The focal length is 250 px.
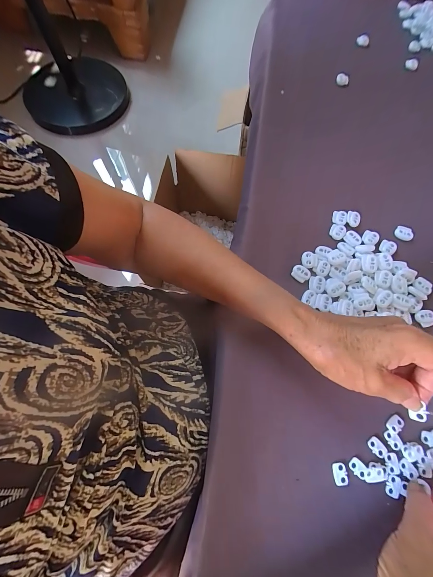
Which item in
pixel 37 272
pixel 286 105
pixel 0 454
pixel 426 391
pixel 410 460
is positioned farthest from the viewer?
pixel 286 105

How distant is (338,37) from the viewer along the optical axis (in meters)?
0.68

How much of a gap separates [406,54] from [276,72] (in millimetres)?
237

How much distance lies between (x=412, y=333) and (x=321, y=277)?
0.434 feet

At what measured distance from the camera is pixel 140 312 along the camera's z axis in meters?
0.30

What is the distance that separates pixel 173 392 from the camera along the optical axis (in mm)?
263

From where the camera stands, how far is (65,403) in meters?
0.16

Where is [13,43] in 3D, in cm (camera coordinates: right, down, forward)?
(-87.1, -105.4, 109.3)

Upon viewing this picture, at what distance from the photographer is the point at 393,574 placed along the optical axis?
0.18m

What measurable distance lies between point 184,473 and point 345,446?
16.3 centimetres

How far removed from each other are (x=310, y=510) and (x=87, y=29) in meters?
1.74

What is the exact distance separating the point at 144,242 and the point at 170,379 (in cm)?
14.7

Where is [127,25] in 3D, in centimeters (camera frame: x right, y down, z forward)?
(-38.2, -113.0, 109.1)

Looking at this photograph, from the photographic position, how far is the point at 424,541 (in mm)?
192

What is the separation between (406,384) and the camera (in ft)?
0.69

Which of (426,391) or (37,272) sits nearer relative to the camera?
(37,272)

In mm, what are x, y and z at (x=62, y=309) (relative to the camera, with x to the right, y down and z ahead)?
(-106, 15, 175)

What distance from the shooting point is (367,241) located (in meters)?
0.33

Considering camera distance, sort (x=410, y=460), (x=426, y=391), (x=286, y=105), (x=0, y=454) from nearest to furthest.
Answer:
(x=0, y=454), (x=426, y=391), (x=410, y=460), (x=286, y=105)

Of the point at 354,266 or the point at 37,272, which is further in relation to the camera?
the point at 354,266

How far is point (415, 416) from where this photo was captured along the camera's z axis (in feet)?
0.72

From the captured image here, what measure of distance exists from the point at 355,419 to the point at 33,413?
0.28 m
